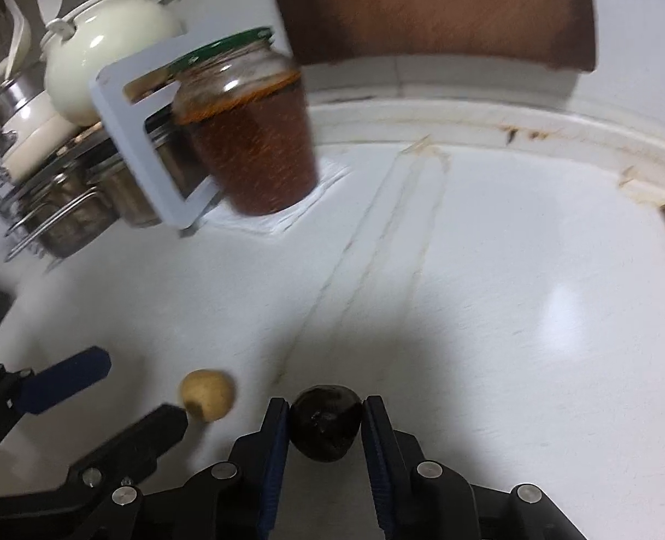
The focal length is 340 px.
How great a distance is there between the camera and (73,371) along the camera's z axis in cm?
12.0

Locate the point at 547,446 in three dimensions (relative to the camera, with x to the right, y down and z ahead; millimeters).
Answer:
(90, 68, 103)

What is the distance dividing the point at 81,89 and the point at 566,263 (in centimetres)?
41.2

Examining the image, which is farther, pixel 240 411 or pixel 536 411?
pixel 240 411

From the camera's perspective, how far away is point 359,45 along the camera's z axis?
0.247 metres

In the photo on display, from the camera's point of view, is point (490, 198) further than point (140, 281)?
No

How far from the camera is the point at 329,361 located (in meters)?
0.160

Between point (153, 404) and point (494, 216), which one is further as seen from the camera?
point (494, 216)

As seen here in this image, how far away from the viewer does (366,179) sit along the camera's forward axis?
28.0 centimetres

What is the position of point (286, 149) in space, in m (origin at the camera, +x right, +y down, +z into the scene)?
(-0.033, -0.090, 0.238)

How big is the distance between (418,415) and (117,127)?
0.264 metres

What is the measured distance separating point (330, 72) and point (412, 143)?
114 mm

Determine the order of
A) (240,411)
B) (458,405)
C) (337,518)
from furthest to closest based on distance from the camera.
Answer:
(240,411)
(458,405)
(337,518)

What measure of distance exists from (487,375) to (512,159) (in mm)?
218

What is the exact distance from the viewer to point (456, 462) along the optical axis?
0.110 metres

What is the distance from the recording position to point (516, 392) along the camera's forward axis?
0.125 metres

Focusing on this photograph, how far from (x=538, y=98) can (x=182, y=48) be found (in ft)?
1.062

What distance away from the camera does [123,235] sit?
34.4 centimetres

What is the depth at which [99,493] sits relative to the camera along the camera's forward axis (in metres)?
0.065

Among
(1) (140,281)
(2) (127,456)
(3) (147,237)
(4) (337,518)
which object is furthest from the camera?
(3) (147,237)

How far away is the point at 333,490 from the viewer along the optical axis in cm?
11.3

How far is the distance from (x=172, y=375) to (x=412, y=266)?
0.156 m

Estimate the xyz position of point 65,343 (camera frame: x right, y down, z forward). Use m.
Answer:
(-0.241, 0.057, 0.229)
